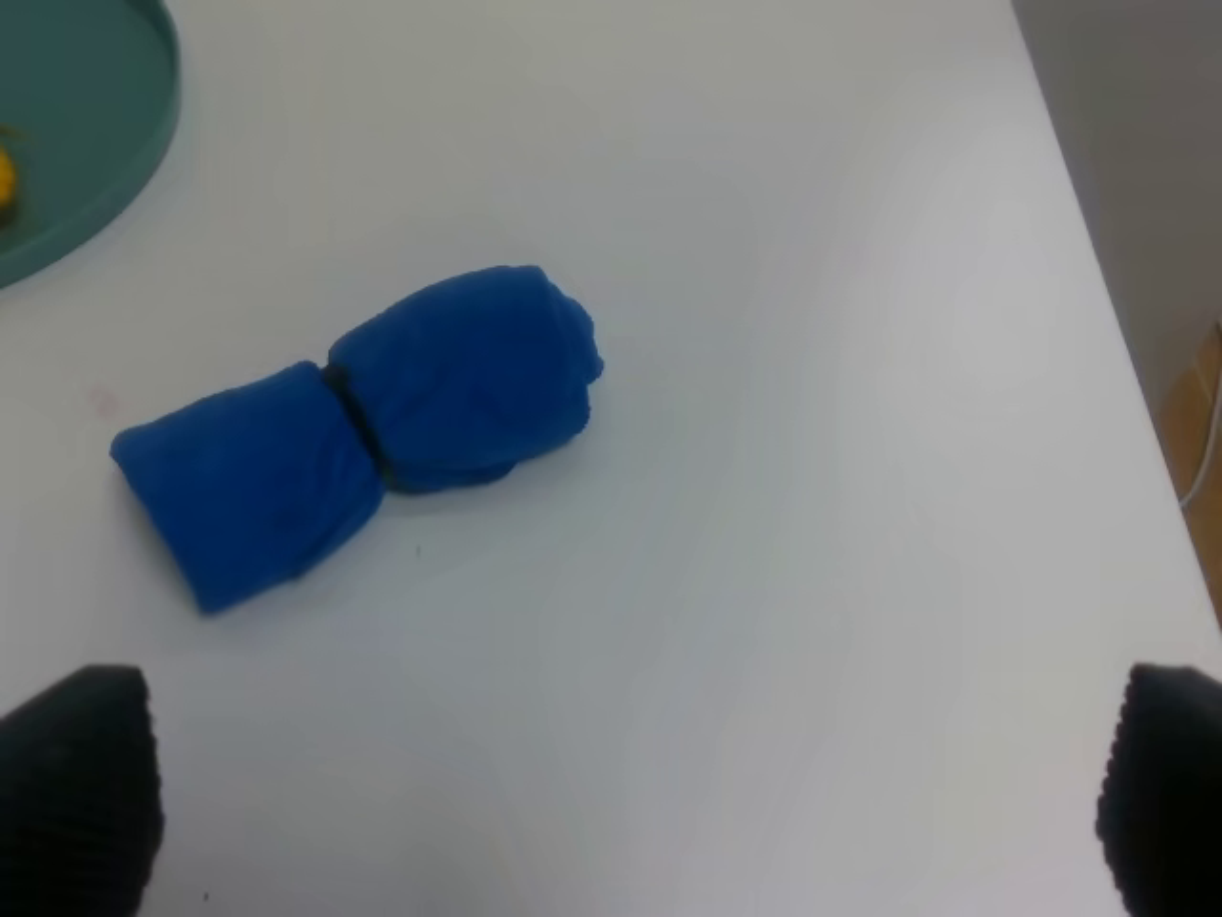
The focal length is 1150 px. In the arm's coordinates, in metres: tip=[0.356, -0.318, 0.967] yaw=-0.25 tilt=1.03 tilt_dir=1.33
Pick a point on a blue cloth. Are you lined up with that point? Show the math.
Blue cloth: at (256, 478)
Going straight down, the gripper lands: below the picture
Error right in the picture ≈ -0.117 m
Error up in the picture ≈ 0.165 m
Picture right, in the arm's axes = (cos(yaw), sin(yaw)) = (cos(-0.25), sin(-0.25)) = (0.969, -0.247)
Picture up, in the arm's axes = (-sin(yaw), cos(yaw)) = (0.247, 0.969)
Move = error right × picture right + error up × picture up = -0.117 × (0.969, -0.247) + 0.165 × (0.247, 0.969) = (-0.073, 0.189) m
Target = tip + move = (0.356, -0.318) + (-0.073, 0.189) = (0.283, -0.129) m
Length of the move = √((-0.073)² + 0.189²) = 0.203 m
Lined up (within 0.02 m)? 0.203 ≥ 0.02, so no
